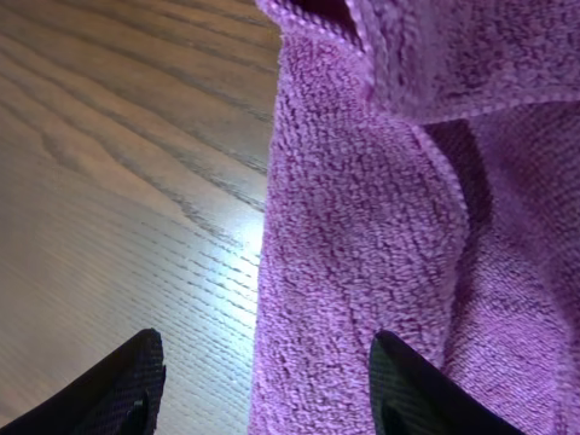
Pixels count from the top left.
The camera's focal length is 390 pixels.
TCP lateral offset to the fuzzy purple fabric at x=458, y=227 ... Right 5.7 cm
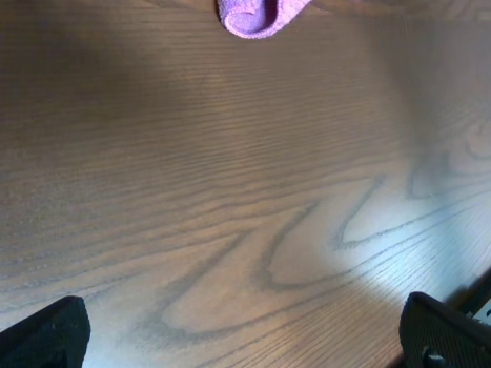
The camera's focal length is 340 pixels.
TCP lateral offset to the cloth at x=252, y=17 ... Right 1.2 cm
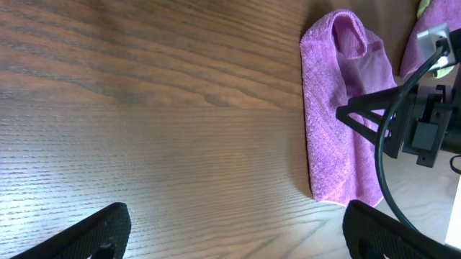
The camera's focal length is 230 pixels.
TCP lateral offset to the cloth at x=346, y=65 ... Right 15.9 cm
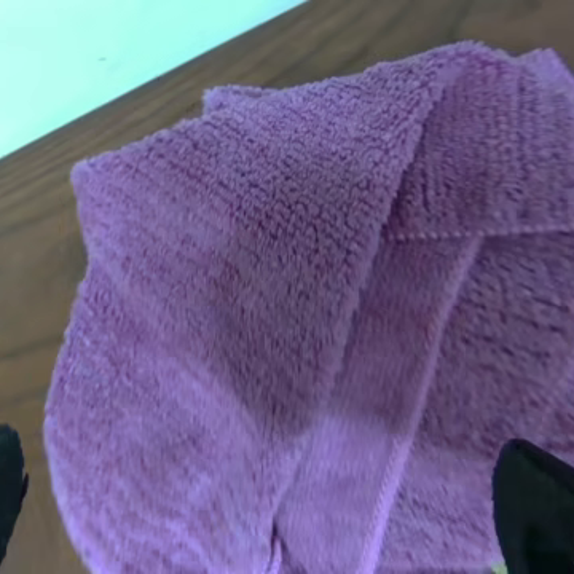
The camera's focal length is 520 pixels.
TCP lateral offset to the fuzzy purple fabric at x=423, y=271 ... Right 4.3 cm
